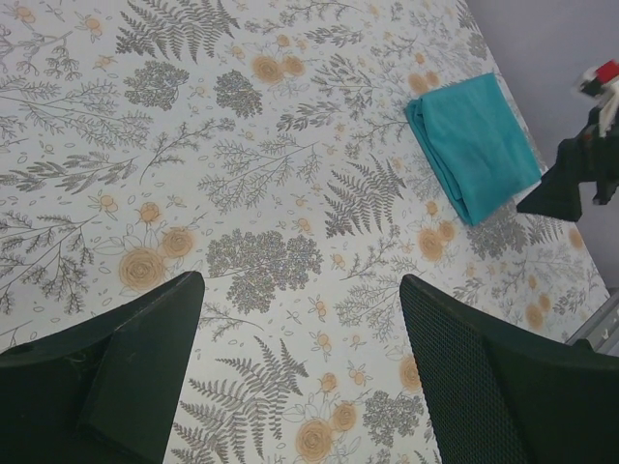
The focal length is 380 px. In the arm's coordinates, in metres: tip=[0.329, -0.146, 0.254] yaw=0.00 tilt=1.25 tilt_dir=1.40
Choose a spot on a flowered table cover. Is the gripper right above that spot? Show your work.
Flowered table cover: at (224, 139)
Spot straight below the gripper: (182, 329)
Gap right in the image ≈ 0.023 m
Gap up in the image ≈ 0.206 m
Image right, in the arm's axes = (cos(yaw), sin(yaw)) = (cos(0.00), sin(0.00)) = (1.000, 0.000)
Image up, in the arm's axes = (-sin(yaw), cos(yaw)) = (0.000, 1.000)
Move = gap right · image right + gap up · image up = 0.023 · (1.000, 0.000) + 0.206 · (0.000, 1.000) = (0.023, 0.206) m
Target = tip + move = (0.329, -0.146) + (0.023, 0.206) = (0.352, 0.060) m
Distance to move = √(0.023² + 0.206²) = 0.207 m
Lined up (within 0.02 m)? 0.207 ≥ 0.02, so no
